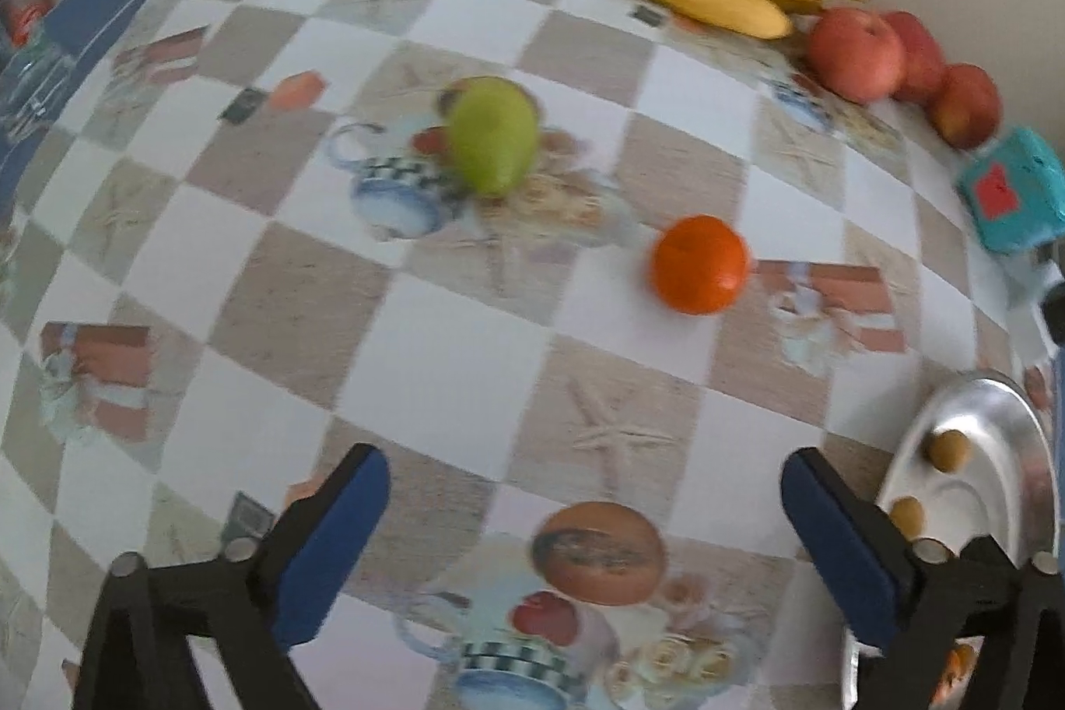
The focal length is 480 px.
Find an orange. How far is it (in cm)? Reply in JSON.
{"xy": [699, 261], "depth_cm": 17.2}
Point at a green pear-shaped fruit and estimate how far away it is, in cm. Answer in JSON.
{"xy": [492, 120], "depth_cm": 17.2}
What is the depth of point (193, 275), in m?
0.158
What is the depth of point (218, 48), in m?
0.192
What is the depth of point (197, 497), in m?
0.130
